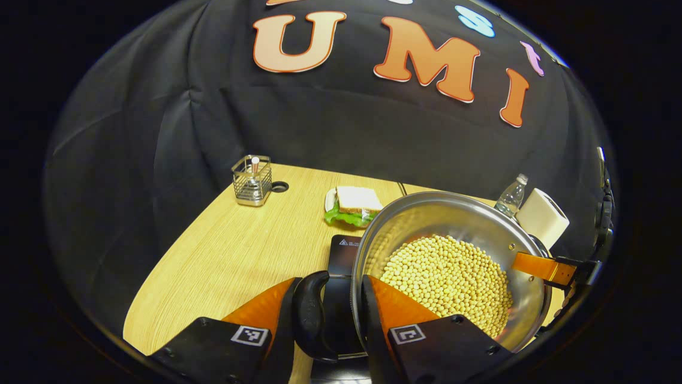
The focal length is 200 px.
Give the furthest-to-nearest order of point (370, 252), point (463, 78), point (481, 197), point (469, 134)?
point (481, 197)
point (469, 134)
point (463, 78)
point (370, 252)

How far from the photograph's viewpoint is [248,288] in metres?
0.24

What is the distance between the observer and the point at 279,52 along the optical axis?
1.469ft

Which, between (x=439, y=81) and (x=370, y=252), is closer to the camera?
(x=370, y=252)

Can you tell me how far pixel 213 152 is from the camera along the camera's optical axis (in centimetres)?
61.2

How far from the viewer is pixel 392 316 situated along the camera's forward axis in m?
0.08

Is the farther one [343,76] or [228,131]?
[228,131]

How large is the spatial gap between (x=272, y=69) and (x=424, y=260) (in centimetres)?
71.2

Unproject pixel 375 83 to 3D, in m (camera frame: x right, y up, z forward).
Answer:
(0.117, 0.386, 0.505)

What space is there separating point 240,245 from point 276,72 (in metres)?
0.60

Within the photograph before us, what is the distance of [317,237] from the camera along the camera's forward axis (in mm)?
375

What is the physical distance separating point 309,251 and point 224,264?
0.532 feet

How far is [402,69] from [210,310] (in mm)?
794

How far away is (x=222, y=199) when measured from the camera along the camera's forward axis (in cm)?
42.5

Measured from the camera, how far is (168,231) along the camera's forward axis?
1.563 feet

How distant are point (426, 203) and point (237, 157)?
28.55 inches

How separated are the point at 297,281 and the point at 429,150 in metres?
0.66

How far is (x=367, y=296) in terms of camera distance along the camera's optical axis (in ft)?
0.34

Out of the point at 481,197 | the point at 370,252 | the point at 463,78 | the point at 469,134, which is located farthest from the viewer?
the point at 481,197

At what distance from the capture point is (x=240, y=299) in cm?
21.8

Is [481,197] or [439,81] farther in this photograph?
[481,197]

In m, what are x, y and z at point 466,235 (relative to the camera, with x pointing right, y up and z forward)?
(0.198, -0.075, 0.245)

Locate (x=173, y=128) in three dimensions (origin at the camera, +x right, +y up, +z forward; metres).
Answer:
(-0.546, 0.248, 0.417)
